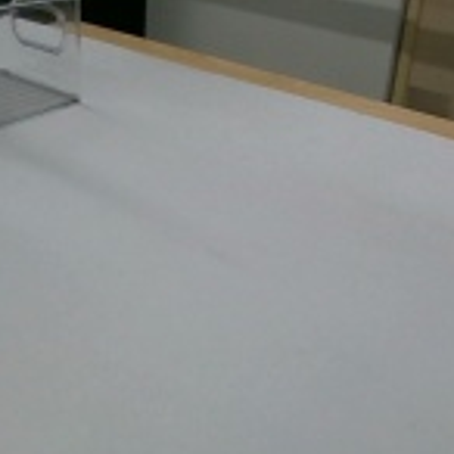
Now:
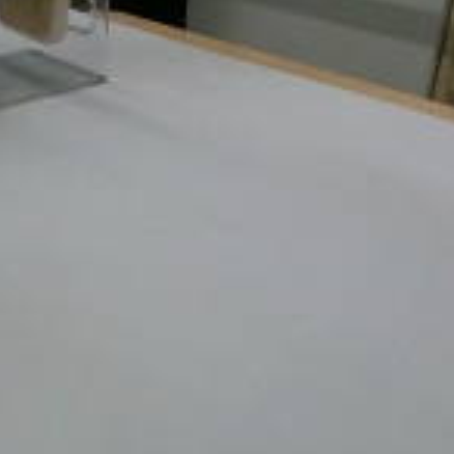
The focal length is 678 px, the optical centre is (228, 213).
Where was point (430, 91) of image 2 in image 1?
[390, 89]
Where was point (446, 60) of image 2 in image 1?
[403, 56]
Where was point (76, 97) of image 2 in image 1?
[49, 121]
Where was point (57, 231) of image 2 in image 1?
[44, 269]
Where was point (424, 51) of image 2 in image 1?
[382, 48]
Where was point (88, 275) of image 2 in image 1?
[81, 316]
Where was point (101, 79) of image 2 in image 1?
[73, 99]
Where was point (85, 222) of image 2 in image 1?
[72, 257]
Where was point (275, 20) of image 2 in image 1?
[234, 20]
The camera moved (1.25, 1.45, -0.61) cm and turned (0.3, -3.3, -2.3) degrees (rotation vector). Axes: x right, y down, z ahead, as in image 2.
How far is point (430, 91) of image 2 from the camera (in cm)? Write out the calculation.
In image 1: (390, 89)
Lens distortion: small
With the camera's turn undone = (390, 89) rotated by (-0.3, 3.3, 2.3) degrees = (437, 98)
Shift in x = 437 - 430 = 7 px, too small to triangulate
Depth by eye ~ 154.2 cm
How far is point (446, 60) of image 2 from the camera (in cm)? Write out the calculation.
In image 1: (403, 56)
Lens distortion: small
With the camera's turn undone = (403, 56) rotated by (-0.3, 3.3, 2.3) degrees = (451, 65)
Shift in x = 451 - 446 = 5 px, too small to triangulate
Depth by eye ~ 152.6 cm
